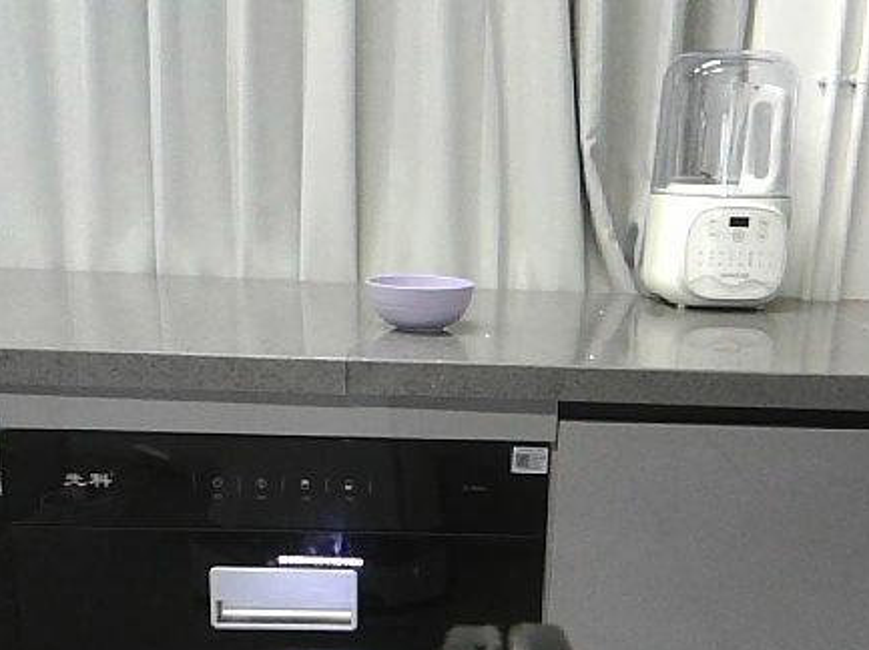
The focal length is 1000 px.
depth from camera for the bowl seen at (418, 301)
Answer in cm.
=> around 117.2 centimeters
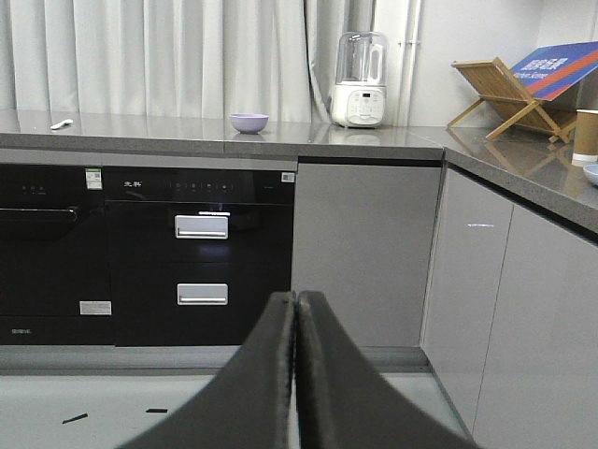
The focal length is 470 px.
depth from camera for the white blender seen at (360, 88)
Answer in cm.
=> around 180.0 centimeters
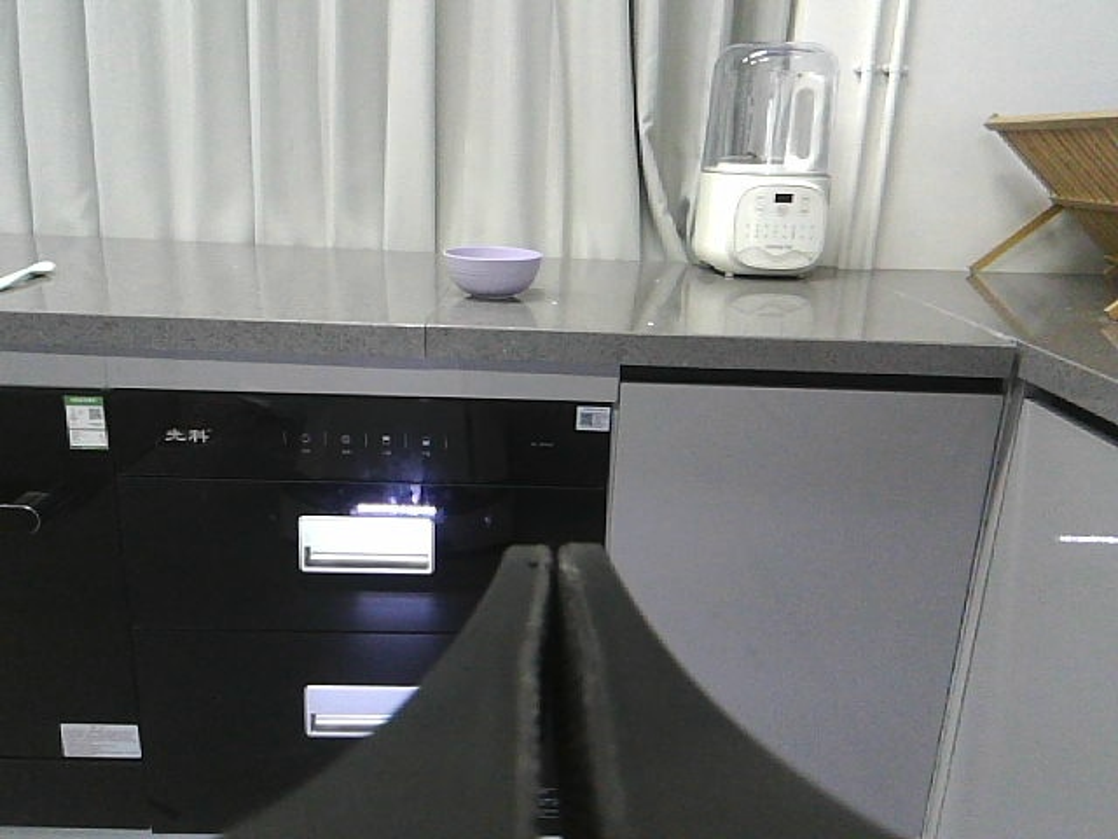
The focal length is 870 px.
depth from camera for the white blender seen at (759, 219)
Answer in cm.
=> around 138.1 centimeters
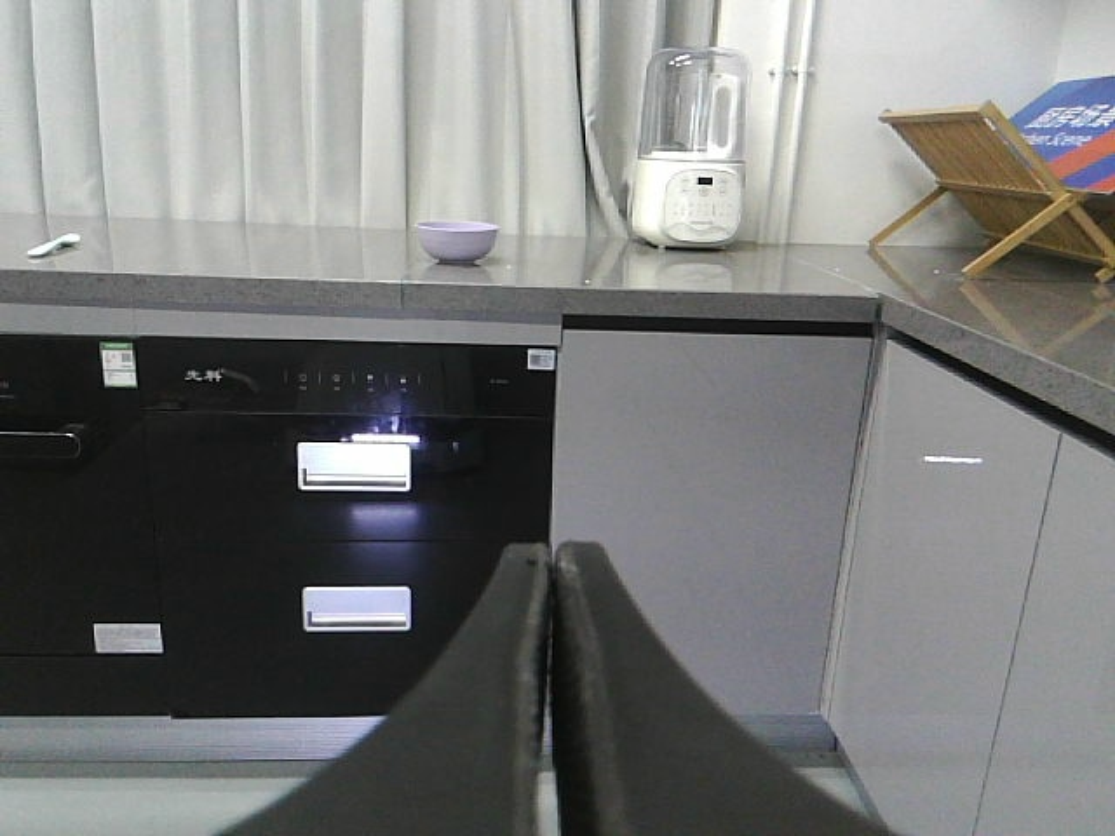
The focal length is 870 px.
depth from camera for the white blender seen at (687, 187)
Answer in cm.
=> around 160.6 centimeters
